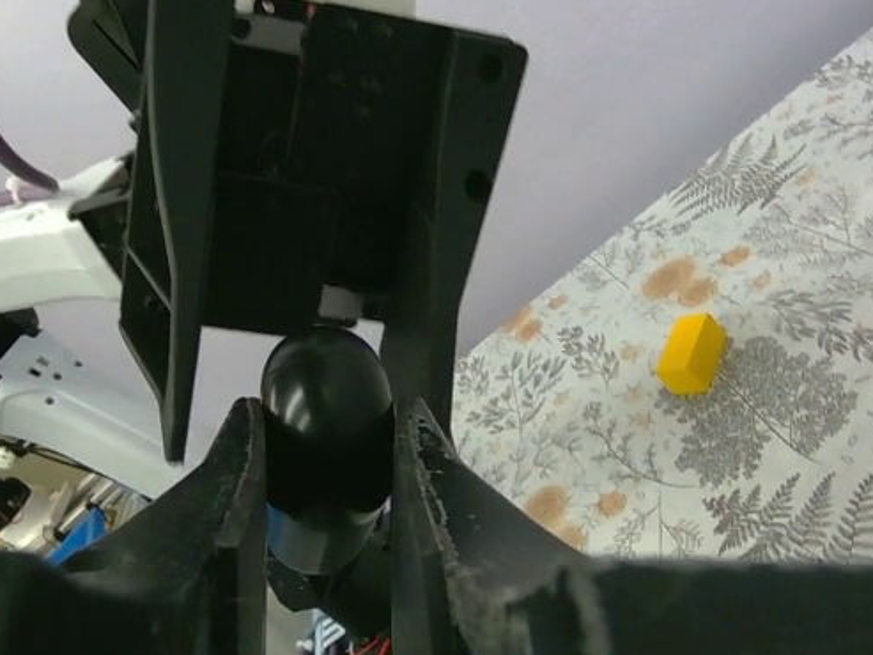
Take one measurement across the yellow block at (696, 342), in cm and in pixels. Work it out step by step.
Physical size ≈ 5.8 cm
Opposite edges: (677, 394), (708, 313)
Size in pixels = sqrt((708 - 677)^2 + (394 - 313)^2) = 87 px
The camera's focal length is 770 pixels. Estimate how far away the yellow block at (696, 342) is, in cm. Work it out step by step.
Depth = focal length * physical size / size in pixels = 770 * 5.8 / 87 = 51.3 cm
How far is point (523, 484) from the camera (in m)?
0.573
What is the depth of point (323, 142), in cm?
21.8
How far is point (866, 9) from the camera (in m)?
0.694
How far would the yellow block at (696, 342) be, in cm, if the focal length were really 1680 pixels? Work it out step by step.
Depth = focal length * physical size / size in pixels = 1680 * 5.8 / 87 = 112.0 cm
